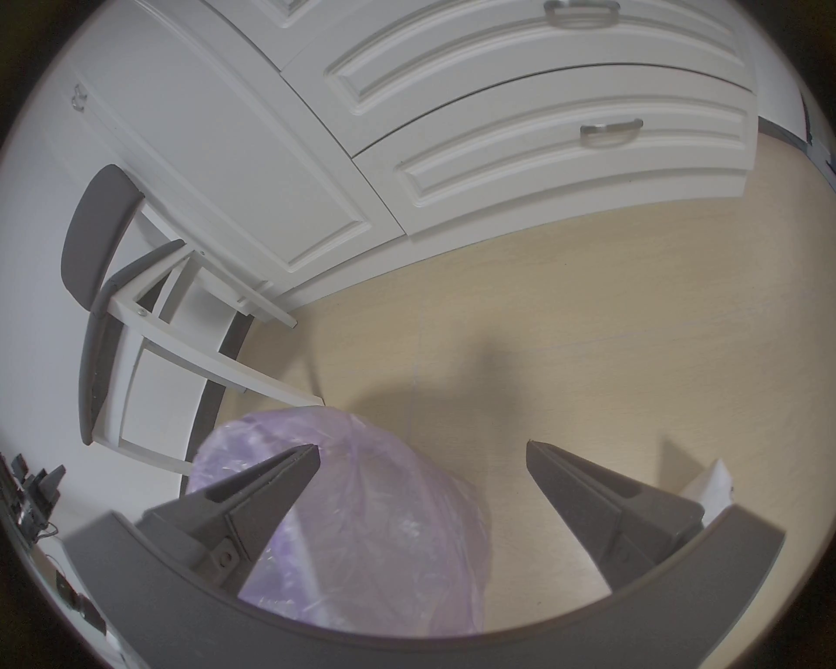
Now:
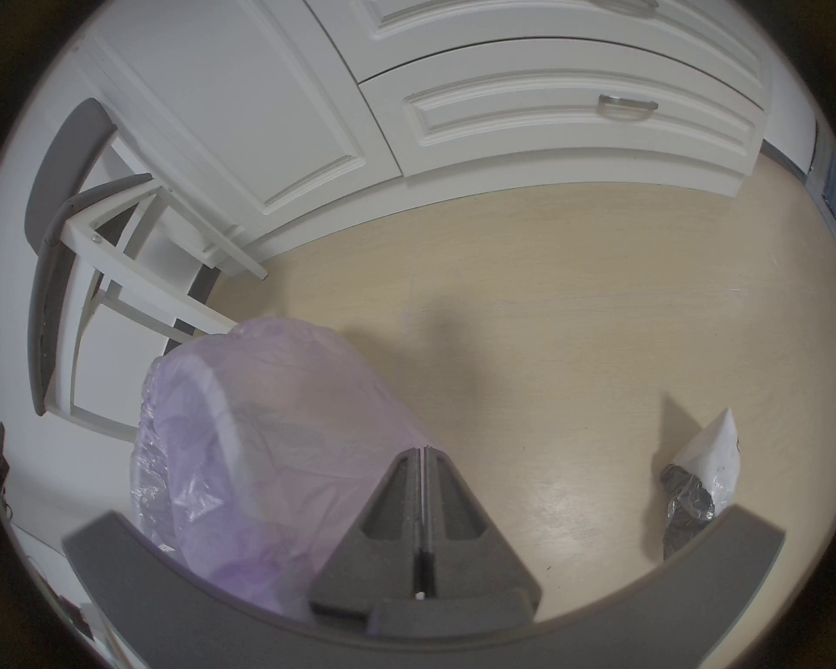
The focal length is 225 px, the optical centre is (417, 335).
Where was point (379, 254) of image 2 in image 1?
[392, 307]
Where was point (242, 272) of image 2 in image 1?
[274, 320]
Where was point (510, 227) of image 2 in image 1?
[508, 275]
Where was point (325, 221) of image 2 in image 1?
[343, 276]
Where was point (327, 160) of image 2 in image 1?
[338, 226]
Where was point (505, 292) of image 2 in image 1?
[503, 342]
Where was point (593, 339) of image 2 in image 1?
[588, 385]
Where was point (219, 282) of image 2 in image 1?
[253, 327]
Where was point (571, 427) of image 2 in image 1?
hidden
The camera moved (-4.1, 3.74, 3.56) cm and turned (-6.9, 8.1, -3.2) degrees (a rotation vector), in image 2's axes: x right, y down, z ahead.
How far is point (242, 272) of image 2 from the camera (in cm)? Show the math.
In image 1: (274, 320)
Lens distortion: too large to triangulate
Depth by eye ~ 68.0 cm
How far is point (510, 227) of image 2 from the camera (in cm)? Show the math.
In image 1: (508, 275)
Lens distortion: too large to triangulate
Depth by eye ~ 34.0 cm
